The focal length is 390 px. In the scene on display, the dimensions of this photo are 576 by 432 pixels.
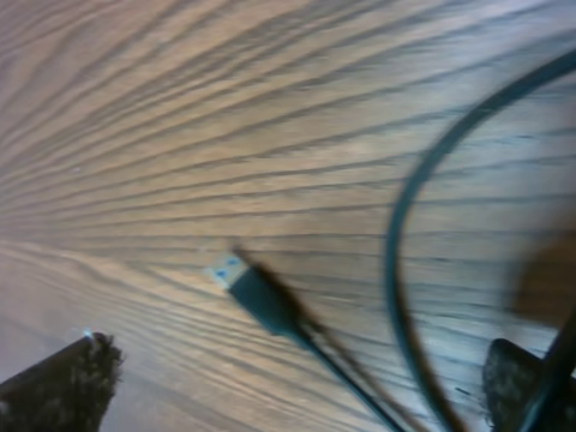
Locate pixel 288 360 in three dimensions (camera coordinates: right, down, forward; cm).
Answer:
(0.0, 5.9, 15.9)

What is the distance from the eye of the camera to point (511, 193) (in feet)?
0.32

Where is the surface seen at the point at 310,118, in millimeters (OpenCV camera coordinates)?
(7, -32, 128)

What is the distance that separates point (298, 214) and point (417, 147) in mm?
49

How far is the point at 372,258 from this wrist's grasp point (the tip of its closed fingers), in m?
0.04

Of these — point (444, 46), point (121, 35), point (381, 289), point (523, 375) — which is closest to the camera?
point (523, 375)

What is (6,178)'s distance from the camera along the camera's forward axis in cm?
28.1

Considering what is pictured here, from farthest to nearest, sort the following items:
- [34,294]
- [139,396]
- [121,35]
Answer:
[34,294] > [139,396] > [121,35]

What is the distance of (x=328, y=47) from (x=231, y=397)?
160 mm

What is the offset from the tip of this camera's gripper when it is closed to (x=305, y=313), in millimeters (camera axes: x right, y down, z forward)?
(2, 3, 54)

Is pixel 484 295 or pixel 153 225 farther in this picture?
pixel 153 225

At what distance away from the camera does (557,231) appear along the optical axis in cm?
9.4

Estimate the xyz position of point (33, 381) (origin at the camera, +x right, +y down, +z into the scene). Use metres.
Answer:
(-0.045, 0.029, 0.070)

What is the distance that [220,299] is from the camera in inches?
6.91

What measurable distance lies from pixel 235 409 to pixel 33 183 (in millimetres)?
193

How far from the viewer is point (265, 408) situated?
0.17m

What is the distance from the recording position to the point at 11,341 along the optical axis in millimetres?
356

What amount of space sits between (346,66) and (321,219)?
0.05m

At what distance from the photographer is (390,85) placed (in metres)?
0.11

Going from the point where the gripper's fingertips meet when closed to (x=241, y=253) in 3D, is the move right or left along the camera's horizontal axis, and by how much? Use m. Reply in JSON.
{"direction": "left", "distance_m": 0.023}

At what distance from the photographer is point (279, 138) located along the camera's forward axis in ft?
0.45

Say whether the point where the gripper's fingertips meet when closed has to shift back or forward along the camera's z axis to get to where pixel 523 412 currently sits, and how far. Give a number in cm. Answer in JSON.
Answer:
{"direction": "back", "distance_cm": 1.8}

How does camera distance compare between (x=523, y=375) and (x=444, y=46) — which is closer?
(x=523, y=375)

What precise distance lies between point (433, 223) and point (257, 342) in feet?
0.31

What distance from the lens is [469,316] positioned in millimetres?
112

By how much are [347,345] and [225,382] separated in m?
0.08

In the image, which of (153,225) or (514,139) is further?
(153,225)
